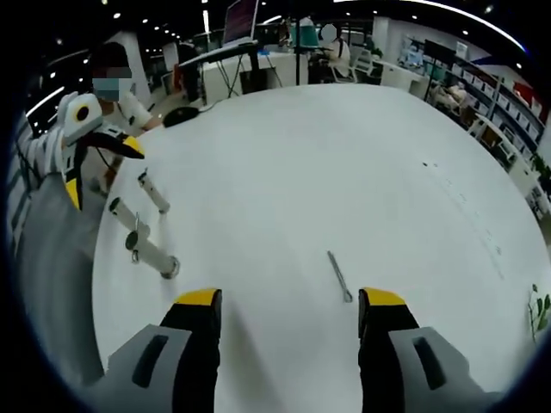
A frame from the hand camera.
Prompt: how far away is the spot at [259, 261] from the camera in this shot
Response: ~17.0 centimeters

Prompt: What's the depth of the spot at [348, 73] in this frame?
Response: ~166.7 centimeters

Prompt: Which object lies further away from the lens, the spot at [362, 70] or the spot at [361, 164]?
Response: the spot at [362, 70]

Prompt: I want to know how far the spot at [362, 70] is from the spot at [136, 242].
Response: ~373.5 centimeters

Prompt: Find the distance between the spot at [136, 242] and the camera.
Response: ~10.9 centimeters

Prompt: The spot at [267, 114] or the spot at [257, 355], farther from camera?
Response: the spot at [267, 114]

